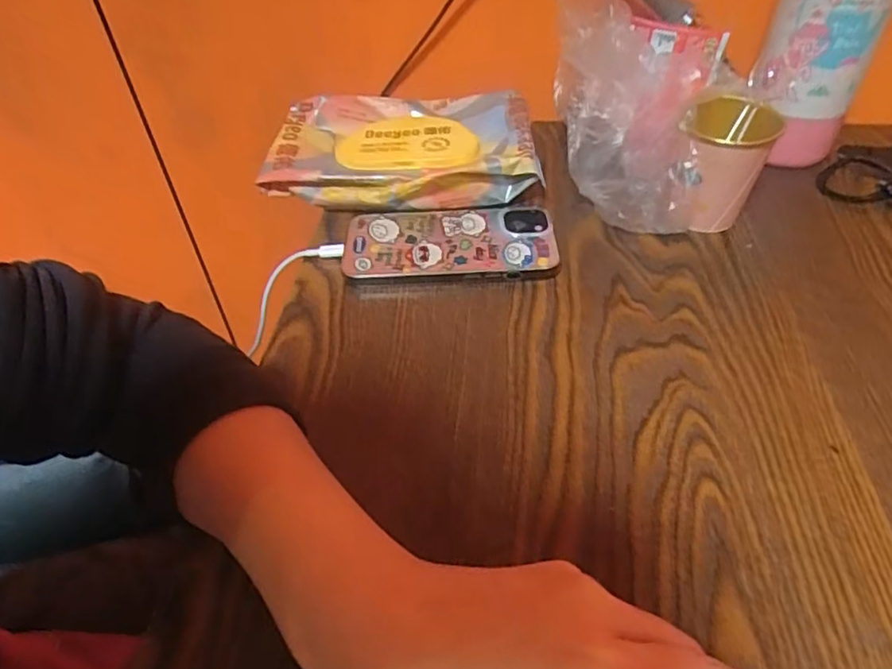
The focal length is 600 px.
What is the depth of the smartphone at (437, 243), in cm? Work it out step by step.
Edge pixels: (343, 249), (556, 238)
Actual span across the line of sight ≈ 15.2 cm
Span in pixels = √((556 − 343)² + (249 − 238)²) = 213 px
Depth = focal length × actual span ÷ span in pixels = 600 × 15.2 ÷ 213 = 42.8 cm
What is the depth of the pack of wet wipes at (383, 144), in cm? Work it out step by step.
Edge pixels: (259, 169), (540, 161)
Actual span across the line of sight ≈ 22.9 cm
Span in pixels = √((540 − 259)² + (169 − 161)²) = 281 px
Depth = focal length × actual span ÷ span in pixels = 600 × 22.9 ÷ 281 = 48.9 cm
